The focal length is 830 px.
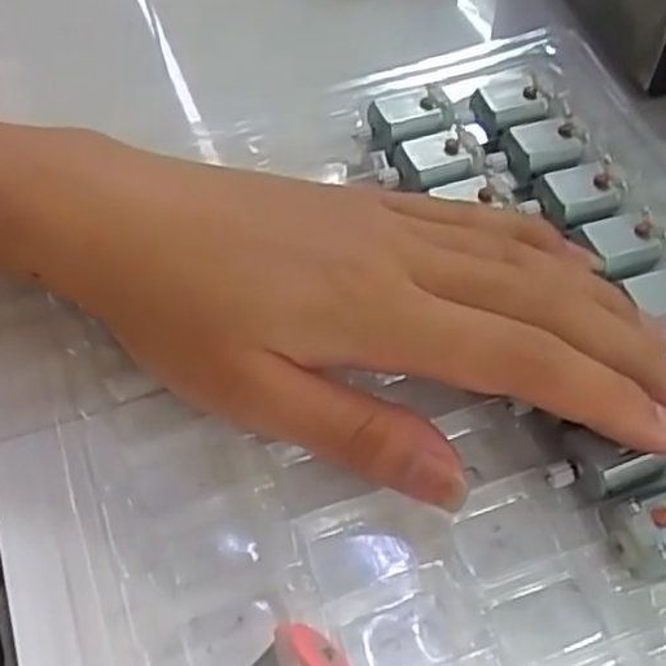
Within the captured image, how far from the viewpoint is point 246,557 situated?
0.668 ft

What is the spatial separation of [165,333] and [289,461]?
49 mm

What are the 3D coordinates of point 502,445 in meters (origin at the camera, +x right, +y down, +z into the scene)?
(0.046, 0.031, 0.226)

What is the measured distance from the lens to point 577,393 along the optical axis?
0.644ft

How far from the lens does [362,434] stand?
0.198 metres

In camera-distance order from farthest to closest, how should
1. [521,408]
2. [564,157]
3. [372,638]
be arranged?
[564,157] → [521,408] → [372,638]

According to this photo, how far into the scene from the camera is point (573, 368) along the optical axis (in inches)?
7.75

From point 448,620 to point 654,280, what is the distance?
11.4 cm

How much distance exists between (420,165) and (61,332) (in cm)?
12.4

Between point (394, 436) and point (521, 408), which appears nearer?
point (394, 436)

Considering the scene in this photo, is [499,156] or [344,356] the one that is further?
[499,156]

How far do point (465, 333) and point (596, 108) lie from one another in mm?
139

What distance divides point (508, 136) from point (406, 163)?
35mm

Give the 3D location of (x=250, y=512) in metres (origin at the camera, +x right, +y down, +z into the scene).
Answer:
(-0.021, 0.046, 0.209)

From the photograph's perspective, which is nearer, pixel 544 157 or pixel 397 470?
pixel 397 470

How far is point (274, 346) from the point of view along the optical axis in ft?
0.643

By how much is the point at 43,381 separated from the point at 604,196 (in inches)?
7.01

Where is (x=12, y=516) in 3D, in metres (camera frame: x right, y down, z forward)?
(-0.086, 0.049, 0.216)

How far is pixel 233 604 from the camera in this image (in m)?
0.199

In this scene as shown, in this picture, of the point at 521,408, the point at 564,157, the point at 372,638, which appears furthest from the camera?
the point at 564,157

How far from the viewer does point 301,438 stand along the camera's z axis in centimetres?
20.1

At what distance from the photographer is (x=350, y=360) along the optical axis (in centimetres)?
20.1

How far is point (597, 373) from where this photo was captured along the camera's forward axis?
0.198 metres
